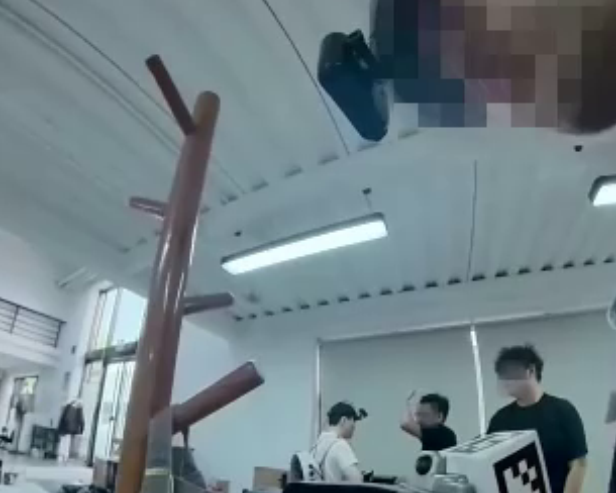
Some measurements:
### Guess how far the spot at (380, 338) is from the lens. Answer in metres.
Depth: 3.451 metres.

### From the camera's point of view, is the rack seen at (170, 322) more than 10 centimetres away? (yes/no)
Yes

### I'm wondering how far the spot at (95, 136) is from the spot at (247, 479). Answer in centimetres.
About 373.3 centimetres.

